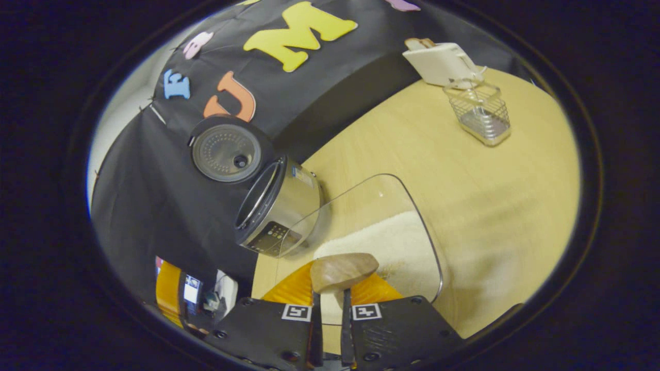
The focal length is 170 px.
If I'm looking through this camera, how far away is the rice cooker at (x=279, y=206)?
Maybe 0.322 metres.
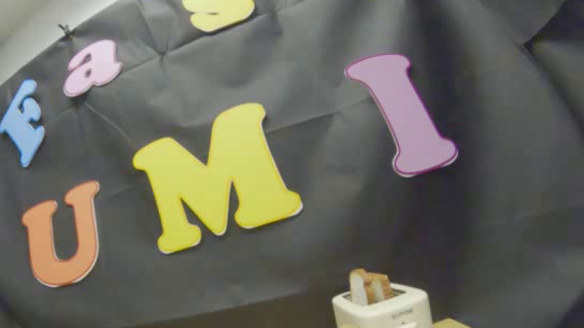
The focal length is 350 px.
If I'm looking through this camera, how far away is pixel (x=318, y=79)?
Maybe 0.839 metres.
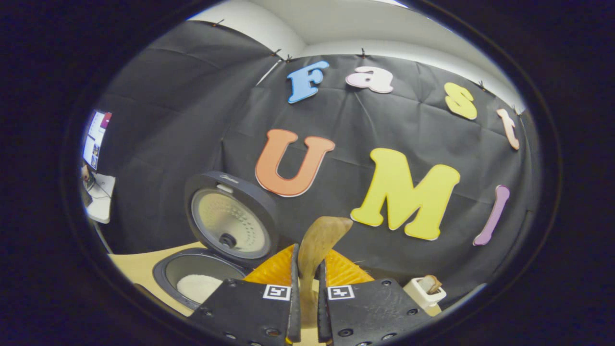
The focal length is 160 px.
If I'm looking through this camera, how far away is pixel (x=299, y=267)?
Maybe 0.100 metres.
